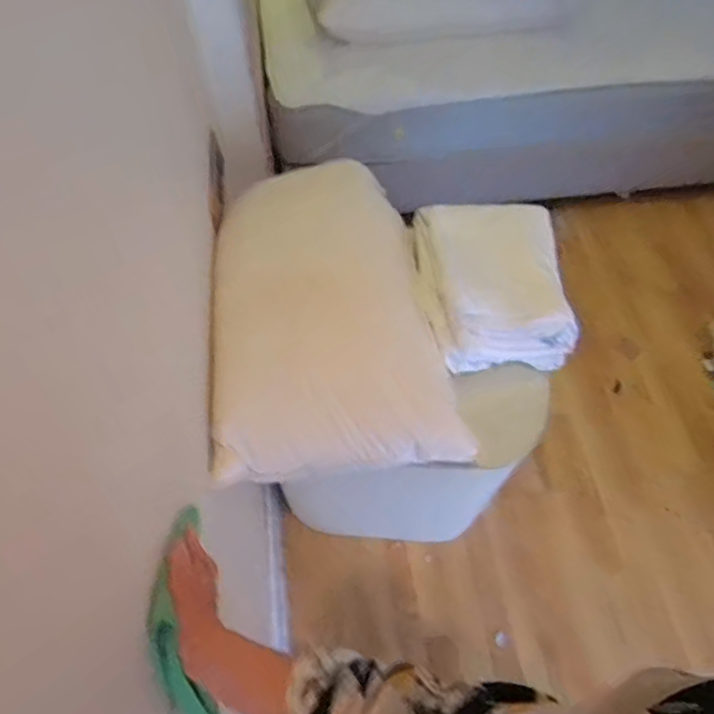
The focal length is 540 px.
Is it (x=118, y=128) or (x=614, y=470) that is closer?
(x=118, y=128)

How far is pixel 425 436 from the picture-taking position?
84.0 centimetres

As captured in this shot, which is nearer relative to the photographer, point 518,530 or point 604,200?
point 518,530

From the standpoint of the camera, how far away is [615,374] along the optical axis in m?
1.561

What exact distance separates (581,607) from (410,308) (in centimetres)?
111.2

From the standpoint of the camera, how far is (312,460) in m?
0.810

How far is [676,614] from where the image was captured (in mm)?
1401

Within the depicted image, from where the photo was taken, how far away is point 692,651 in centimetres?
136.4

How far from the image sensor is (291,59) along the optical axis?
166.1 centimetres

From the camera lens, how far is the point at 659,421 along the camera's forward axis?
143.3cm

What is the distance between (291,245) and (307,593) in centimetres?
81.8

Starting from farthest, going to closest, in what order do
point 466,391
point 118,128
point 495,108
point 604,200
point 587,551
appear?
point 604,200 > point 587,551 > point 495,108 > point 466,391 > point 118,128

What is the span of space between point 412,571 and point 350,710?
3.160ft

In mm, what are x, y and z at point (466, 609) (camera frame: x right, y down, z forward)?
(255, 590, 1261)

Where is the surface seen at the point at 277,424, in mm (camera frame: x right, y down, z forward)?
(-118, 101, 804)

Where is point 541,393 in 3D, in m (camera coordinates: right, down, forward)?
(0.353, 0.070, 1.030)

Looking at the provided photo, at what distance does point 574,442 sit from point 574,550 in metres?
0.316

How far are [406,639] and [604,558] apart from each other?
0.627 metres

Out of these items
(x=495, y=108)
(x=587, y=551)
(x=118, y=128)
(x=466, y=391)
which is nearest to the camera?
(x=118, y=128)

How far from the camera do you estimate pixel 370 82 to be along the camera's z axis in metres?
1.519

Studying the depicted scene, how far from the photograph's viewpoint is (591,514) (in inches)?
58.94

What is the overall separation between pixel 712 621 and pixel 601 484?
0.406 m
